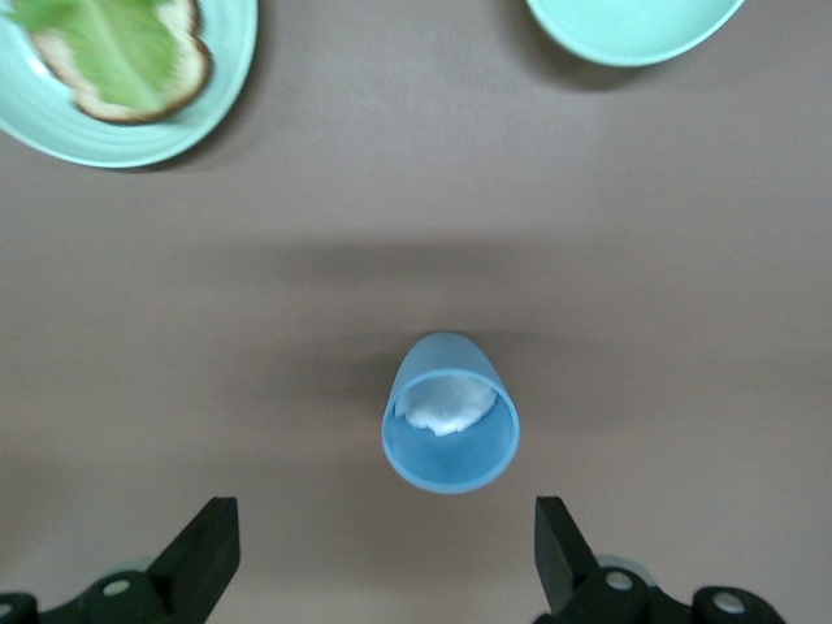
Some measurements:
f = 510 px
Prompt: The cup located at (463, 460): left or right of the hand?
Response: right

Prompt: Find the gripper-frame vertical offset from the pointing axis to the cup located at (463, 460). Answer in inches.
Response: down by 1.8

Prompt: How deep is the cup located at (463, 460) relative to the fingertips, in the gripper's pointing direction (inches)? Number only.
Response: 6.3

